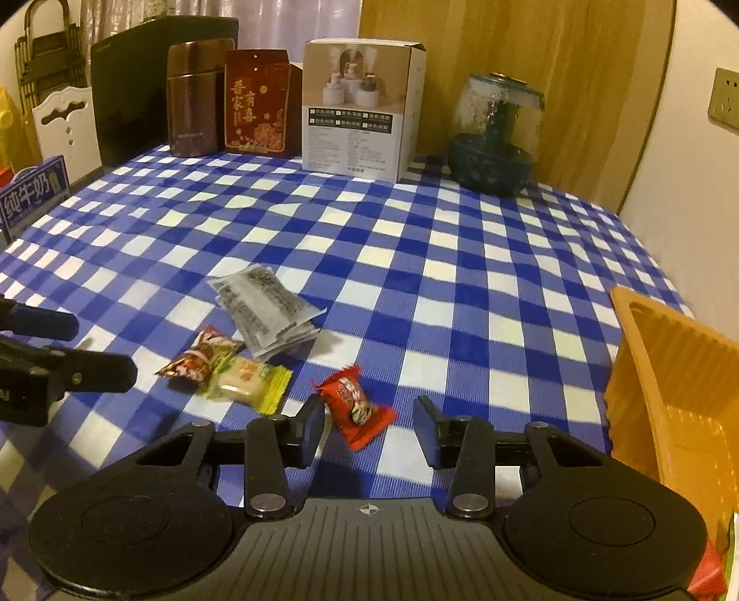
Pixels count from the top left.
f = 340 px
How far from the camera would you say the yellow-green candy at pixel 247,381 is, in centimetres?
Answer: 17.4 cm
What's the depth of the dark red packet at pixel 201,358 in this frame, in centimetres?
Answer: 18.1 cm
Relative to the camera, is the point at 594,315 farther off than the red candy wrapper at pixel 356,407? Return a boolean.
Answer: true
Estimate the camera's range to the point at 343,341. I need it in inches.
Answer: 8.6 in
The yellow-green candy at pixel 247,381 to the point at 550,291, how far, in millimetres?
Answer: 262 mm
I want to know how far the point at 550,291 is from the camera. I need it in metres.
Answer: 0.284 m
